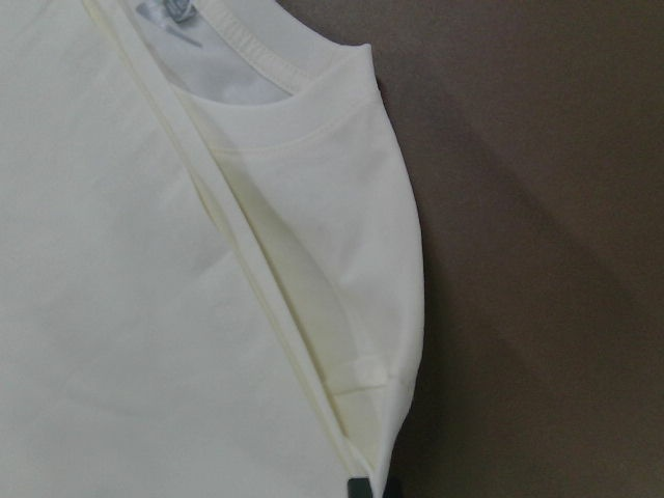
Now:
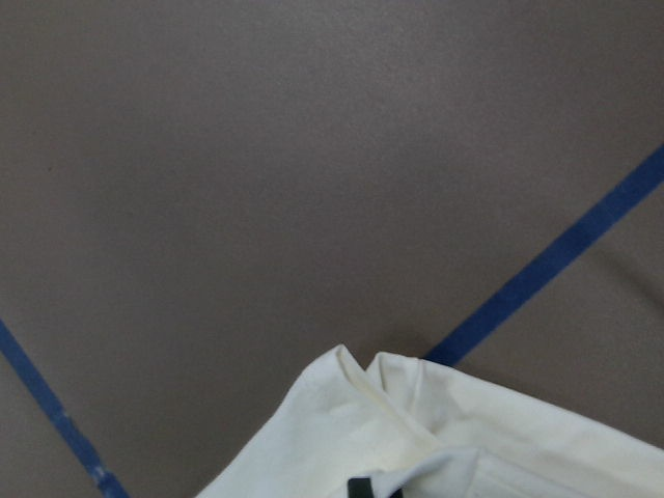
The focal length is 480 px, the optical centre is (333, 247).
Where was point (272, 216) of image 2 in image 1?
out of view
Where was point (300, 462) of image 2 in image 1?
out of view
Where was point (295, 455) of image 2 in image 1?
out of view
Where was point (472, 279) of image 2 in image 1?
out of view
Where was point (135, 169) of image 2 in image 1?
out of view
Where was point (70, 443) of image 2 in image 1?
out of view
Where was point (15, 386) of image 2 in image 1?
out of view
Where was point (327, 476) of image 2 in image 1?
out of view
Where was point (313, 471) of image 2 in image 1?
out of view
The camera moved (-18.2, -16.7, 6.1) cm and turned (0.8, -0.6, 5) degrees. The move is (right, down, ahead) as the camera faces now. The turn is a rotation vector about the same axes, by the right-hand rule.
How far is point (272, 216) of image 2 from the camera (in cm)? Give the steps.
In image 1: out of view, so can't triangulate
Estimated depth ~ 20.7 cm
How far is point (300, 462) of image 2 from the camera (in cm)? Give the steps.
In image 1: out of view, so can't triangulate
Estimated depth ~ 18.9 cm
